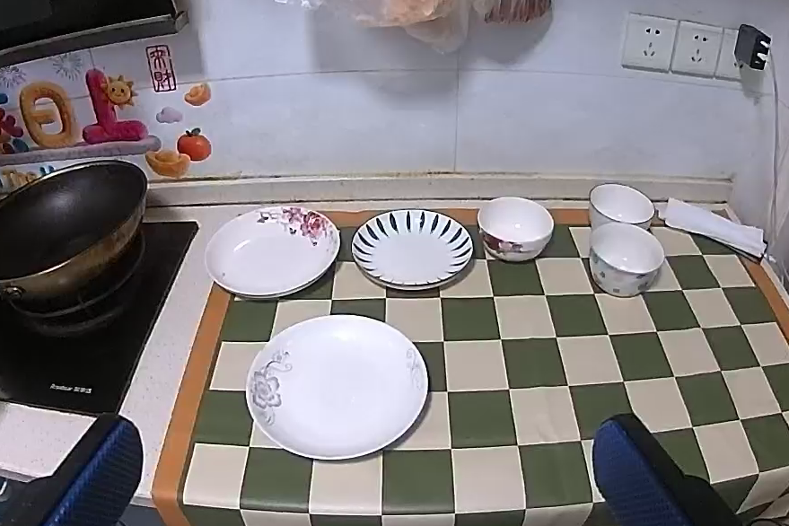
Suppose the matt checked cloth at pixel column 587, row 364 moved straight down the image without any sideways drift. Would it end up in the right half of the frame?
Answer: yes
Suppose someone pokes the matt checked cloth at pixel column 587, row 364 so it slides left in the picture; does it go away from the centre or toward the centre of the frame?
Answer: toward the centre
